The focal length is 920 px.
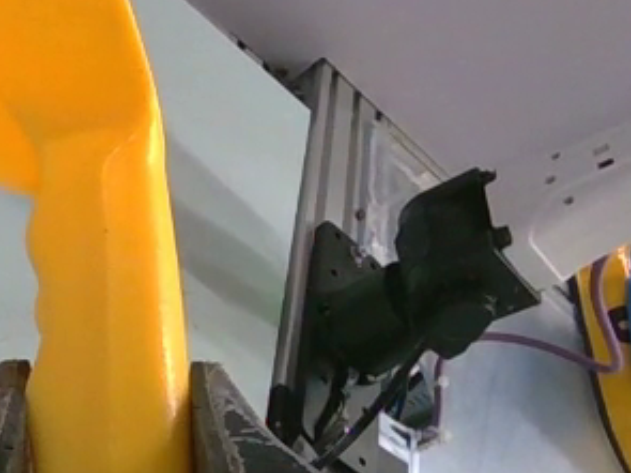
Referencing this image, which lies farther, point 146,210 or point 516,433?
point 516,433

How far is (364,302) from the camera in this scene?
24.19 inches

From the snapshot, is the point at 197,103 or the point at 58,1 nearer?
the point at 58,1

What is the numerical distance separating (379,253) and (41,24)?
0.62 metres

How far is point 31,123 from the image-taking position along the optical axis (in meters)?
0.15

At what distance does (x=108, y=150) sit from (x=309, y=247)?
0.55 metres

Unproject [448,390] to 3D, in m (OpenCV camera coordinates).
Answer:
(0.099, 0.120, 0.742)

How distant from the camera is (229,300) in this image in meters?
0.60

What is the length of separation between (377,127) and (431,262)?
13.41 inches

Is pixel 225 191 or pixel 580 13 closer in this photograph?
pixel 225 191

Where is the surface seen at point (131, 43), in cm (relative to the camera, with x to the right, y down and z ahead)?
(-3.1, -3.2, 15.3)

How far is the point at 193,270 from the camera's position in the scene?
0.58m

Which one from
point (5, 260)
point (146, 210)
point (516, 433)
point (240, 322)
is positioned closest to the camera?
point (146, 210)

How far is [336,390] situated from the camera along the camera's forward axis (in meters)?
0.61

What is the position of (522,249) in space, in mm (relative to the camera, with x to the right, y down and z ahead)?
(112, 8, 544)

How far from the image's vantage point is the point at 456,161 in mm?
946

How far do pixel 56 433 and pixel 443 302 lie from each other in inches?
18.31

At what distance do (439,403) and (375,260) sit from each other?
119 mm

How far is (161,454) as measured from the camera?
116 mm

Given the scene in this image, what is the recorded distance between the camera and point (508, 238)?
0.54 meters

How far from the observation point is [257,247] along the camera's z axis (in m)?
0.65

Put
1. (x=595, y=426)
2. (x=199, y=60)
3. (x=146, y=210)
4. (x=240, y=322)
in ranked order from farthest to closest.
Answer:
(x=595, y=426)
(x=199, y=60)
(x=240, y=322)
(x=146, y=210)

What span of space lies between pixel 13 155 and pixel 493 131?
802mm
